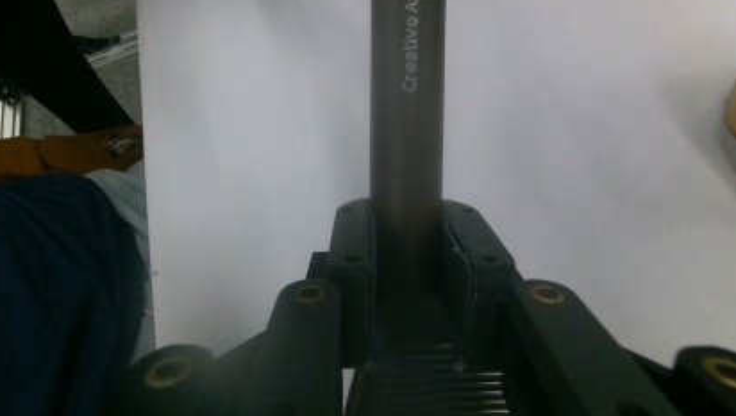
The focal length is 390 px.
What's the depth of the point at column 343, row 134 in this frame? Maybe 216 millimetres.
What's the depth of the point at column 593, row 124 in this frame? Maybe 196 millimetres.
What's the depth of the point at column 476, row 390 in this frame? Maybe 79 millimetres.
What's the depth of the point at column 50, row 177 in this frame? Maybe 352 millimetres.
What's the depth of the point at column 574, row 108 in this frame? Maybe 200 millimetres.
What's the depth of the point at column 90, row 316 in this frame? Maybe 266 millimetres.
